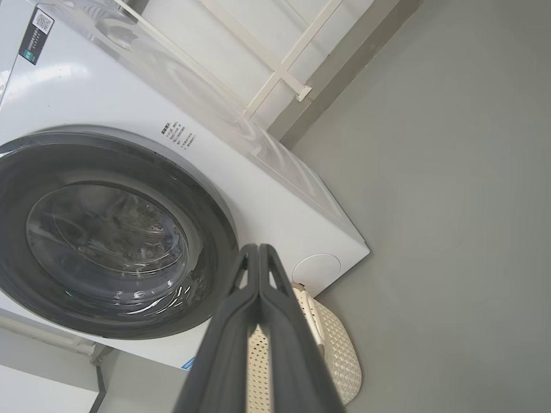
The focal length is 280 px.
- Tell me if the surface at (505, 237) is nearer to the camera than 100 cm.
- yes
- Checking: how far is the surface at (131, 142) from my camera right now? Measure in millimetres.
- 365 mm
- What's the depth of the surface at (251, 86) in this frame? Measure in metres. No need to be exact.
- 1.14 m
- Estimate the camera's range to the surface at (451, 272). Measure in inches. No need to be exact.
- 19 in
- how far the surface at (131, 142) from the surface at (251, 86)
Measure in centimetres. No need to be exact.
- 87 cm
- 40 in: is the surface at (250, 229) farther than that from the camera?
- no
